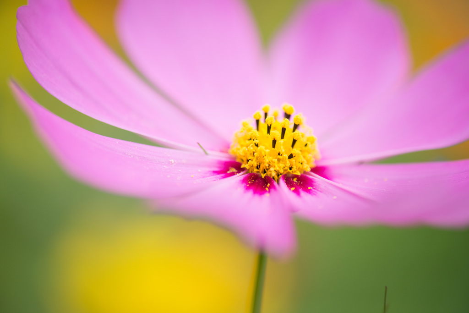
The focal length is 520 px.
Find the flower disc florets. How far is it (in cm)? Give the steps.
Position in the image: (275, 144)
Opposite edges: (232, 143), (316, 147)
Size in the image = sqrt((316 - 232)^2 + (147 - 143)^2) = 84 px
Real size ≈ 1.4 cm
Depth = focal length * real size / size in the image = 520 * 1.4 / 84 = 8.7 cm
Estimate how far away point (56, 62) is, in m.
0.08
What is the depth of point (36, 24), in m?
0.07
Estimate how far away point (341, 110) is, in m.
0.11
